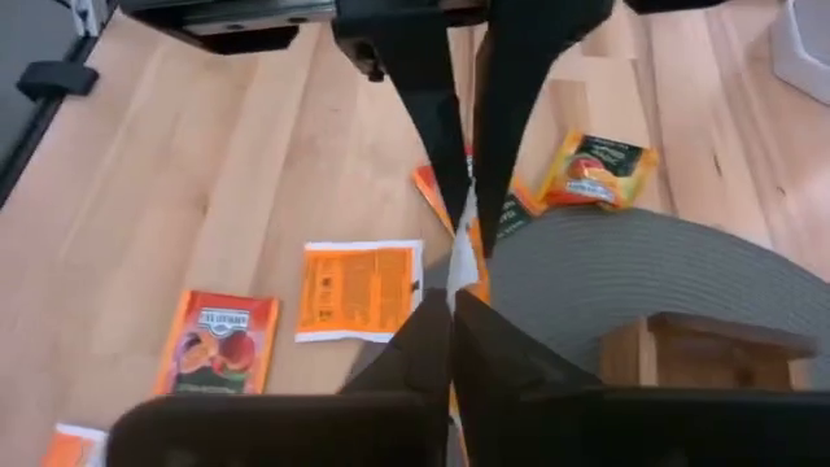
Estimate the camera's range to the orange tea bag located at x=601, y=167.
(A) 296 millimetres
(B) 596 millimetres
A
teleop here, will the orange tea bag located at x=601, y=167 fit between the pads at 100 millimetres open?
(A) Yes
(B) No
A
